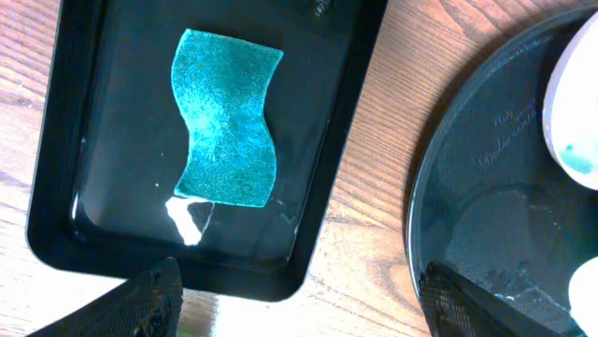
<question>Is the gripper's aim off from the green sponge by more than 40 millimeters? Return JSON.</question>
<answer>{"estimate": true}</answer>
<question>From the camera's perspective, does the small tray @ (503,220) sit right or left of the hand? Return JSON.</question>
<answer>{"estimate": "right"}</answer>
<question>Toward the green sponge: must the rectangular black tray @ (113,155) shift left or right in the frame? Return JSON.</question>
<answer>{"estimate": "right"}</answer>
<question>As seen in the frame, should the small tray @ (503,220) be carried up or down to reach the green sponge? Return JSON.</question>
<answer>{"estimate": "up"}</answer>
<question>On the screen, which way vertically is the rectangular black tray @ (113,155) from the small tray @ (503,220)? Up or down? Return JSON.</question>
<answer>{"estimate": "up"}</answer>
